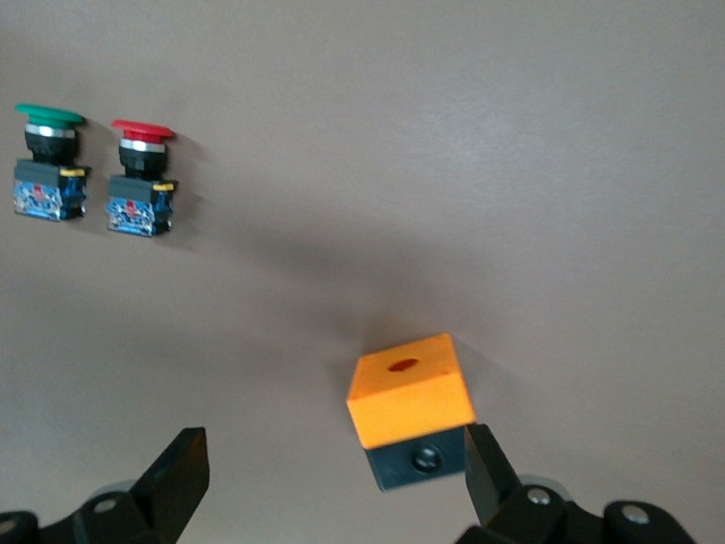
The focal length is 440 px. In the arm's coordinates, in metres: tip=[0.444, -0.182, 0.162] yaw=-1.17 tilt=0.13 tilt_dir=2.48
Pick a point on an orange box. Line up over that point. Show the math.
Orange box: pixel (408, 397)
Going straight down, the gripper lands at: (373, 313)
Error right in the picture ≈ 0.027 m
Error up in the picture ≈ -0.032 m
Picture right, in the arm's axes = (cos(yaw), sin(yaw)) = (cos(-1.17), sin(-1.17)) = (0.390, -0.921)
Picture up, in the arm's axes = (-sin(yaw), cos(yaw)) = (0.921, 0.390)
Move = error right × picture right + error up × picture up = 0.027 × (0.390, -0.921) + (-0.032) × (0.921, 0.390) = (-0.019, -0.037) m
Goal = tip + move = (0.444, -0.182) + (-0.019, -0.037) = (0.425, -0.219) m
Distance to move = √((-0.019)² + (-0.037)²) = 0.042 m
Lined up already (within 0.02 m)? 0.042 ≥ 0.02, so no
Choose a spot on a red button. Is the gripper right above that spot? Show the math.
Red button: pixel (142, 181)
Going straight down, the gripper lands at: (373, 313)
Error right in the picture ≈ -0.157 m
Error up in the picture ≈ 0.099 m
Picture right, in the arm's axes = (cos(yaw), sin(yaw)) = (cos(-1.17), sin(-1.17)) = (0.390, -0.921)
Picture up, in the arm's axes = (-sin(yaw), cos(yaw)) = (0.921, 0.390)
Move = error right × picture right + error up × picture up = -0.157 × (0.390, -0.921) + 0.099 × (0.921, 0.390) = (0.030, 0.183) m
Goal = tip + move = (0.444, -0.182) + (0.030, 0.183) = (0.474, 0.001) m
Distance to move = √(0.030² + 0.183²) = 0.185 m
Lined up (within 0.02 m)? 0.185 ≥ 0.02, so no
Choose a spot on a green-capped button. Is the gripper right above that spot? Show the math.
Green-capped button: pixel (49, 164)
Going straight down, the gripper lands at: (373, 313)
Error right in the picture ≈ -0.225 m
Error up in the picture ≈ 0.112 m
Picture right, in the arm's axes = (cos(yaw), sin(yaw)) = (cos(-1.17), sin(-1.17)) = (0.390, -0.921)
Picture up, in the arm's axes = (-sin(yaw), cos(yaw)) = (0.921, 0.390)
Move = error right × picture right + error up × picture up = -0.225 × (0.390, -0.921) + 0.112 × (0.921, 0.390) = (0.015, 0.251) m
Goal = tip + move = (0.444, -0.182) + (0.015, 0.251) = (0.459, 0.069) m
Distance to move = √(0.015² + 0.251²) = 0.251 m
Lined up (within 0.02 m)? 0.251 ≥ 0.02, so no
